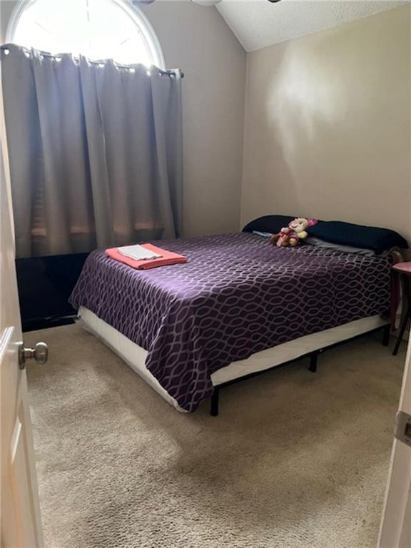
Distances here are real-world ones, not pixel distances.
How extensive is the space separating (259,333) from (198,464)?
73 centimetres

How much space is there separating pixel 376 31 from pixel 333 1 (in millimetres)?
407

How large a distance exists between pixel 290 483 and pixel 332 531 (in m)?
0.25

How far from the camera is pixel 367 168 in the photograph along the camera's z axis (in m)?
3.21

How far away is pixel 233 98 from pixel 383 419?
132 inches

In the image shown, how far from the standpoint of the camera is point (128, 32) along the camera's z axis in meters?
3.58

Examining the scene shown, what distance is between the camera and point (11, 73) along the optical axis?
297 cm

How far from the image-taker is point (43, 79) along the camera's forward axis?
307 cm

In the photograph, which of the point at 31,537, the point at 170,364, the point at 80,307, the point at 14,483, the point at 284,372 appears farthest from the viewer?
the point at 80,307

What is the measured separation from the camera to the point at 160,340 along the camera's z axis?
6.66 feet

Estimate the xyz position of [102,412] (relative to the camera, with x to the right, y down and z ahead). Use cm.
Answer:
(-55, 74, 216)

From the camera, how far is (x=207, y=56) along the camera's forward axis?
3887 millimetres

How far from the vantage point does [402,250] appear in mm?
3012

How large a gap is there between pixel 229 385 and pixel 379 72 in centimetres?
255

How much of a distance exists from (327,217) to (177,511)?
2.74 metres

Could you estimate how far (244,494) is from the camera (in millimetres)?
1626

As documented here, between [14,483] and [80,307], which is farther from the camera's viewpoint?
[80,307]

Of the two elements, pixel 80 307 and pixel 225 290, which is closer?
pixel 225 290

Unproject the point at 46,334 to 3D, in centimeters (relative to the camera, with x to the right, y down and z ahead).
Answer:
(-124, 47, 314)

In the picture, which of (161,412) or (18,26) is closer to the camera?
(161,412)

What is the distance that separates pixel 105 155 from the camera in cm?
342

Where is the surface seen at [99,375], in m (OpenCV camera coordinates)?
(-0.67, 0.64, 2.54)

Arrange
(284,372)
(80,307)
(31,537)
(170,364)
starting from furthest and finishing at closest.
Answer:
(80,307)
(284,372)
(170,364)
(31,537)
